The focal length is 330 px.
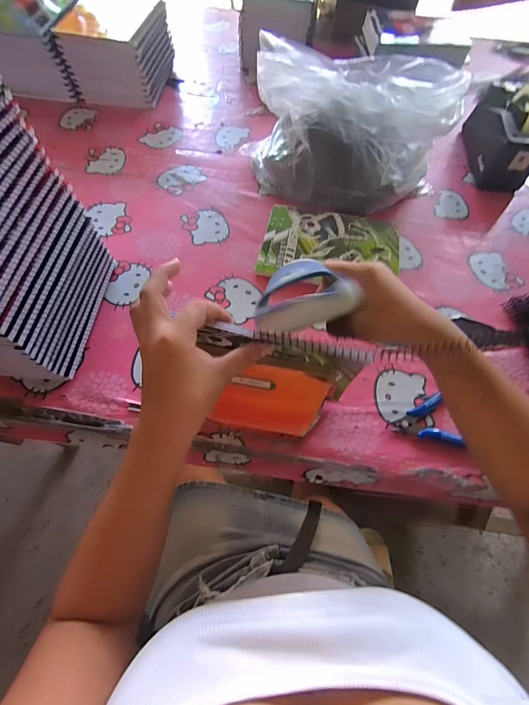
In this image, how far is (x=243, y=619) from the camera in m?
0.21

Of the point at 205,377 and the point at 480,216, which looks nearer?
the point at 205,377

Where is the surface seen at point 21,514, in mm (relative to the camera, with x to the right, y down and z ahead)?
(-856, 572, 1178)

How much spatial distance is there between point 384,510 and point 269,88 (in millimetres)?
1207

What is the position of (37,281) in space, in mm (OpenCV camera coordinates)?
(-242, -76, 356)

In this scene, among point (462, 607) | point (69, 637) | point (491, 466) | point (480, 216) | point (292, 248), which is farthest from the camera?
point (462, 607)

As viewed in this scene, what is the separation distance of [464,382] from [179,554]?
0.45 m

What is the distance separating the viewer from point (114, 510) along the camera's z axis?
278mm

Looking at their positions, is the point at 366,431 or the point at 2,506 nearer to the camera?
the point at 366,431

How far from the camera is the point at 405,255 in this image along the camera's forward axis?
547 mm

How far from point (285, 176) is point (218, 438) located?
0.45 m

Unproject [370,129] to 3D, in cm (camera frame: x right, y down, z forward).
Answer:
(16.0, -33.9, 50.8)

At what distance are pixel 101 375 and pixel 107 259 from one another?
17.4 cm

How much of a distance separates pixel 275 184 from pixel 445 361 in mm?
448

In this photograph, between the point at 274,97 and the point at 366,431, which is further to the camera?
the point at 274,97

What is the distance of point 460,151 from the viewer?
69.4cm

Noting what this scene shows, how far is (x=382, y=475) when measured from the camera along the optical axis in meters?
0.39

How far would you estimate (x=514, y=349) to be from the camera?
46.9 centimetres

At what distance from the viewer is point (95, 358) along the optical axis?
443 millimetres

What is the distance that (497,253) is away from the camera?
21.93 inches

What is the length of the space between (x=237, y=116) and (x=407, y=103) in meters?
0.38

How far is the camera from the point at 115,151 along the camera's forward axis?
25.39 inches

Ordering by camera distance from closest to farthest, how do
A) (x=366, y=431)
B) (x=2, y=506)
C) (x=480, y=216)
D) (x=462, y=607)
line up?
(x=366, y=431) < (x=480, y=216) < (x=462, y=607) < (x=2, y=506)
